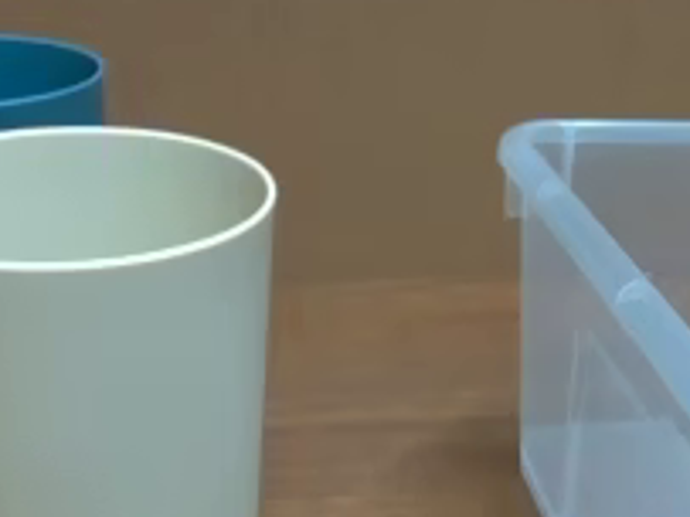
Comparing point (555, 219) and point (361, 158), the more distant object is point (361, 158).
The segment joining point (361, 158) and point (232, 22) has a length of 9.5cm.
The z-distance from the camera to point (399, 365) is 53.3cm.
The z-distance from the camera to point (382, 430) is 47.5cm.
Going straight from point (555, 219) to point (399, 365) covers 20.9cm.
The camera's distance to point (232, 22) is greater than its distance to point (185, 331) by 34.5cm.
